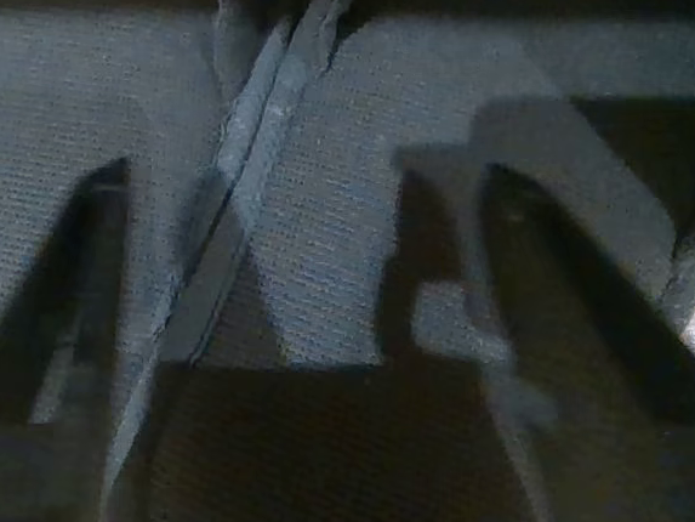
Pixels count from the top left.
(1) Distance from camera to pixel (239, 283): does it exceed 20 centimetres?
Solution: nope
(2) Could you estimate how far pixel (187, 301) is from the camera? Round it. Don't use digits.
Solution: fifteen centimetres
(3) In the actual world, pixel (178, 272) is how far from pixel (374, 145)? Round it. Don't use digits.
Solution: four centimetres
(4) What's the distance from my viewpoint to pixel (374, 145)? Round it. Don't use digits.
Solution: fifteen centimetres
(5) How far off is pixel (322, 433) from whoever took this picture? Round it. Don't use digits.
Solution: fourteen centimetres
